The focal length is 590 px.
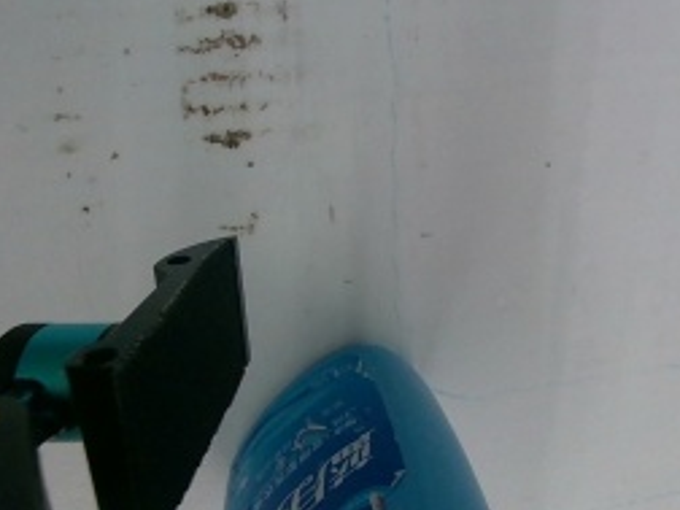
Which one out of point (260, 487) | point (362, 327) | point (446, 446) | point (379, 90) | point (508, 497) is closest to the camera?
point (446, 446)

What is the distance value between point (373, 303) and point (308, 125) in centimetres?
7.5

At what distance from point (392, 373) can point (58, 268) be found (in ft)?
0.41

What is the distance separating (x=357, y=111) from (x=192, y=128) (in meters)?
0.06

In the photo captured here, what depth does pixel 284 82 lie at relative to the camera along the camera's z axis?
21.7 cm

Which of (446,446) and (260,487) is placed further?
(260,487)

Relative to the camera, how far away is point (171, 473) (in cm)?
8.0

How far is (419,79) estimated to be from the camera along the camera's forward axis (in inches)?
8.75

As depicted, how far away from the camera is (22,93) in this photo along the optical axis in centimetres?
20.8

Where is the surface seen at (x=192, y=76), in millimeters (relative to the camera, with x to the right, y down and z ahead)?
(-52, -63, 213)

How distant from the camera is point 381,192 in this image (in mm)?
230

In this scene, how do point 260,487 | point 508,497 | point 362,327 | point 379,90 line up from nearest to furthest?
1. point 260,487
2. point 379,90
3. point 362,327
4. point 508,497

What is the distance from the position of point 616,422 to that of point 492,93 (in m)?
0.17

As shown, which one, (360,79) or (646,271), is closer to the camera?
(360,79)

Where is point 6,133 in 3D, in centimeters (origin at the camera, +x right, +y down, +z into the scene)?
(-11.2, -4.1, 21.0)

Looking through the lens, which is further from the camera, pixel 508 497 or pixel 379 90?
pixel 508 497

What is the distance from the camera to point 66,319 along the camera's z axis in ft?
0.74

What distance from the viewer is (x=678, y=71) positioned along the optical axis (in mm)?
235

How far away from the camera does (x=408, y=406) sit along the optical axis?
19.4 cm

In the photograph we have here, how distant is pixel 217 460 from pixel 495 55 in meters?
0.20

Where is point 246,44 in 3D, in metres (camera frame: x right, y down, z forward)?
(-0.033, -0.076, 0.212)

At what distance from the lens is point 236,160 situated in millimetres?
221

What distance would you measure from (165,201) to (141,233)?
0.01 m
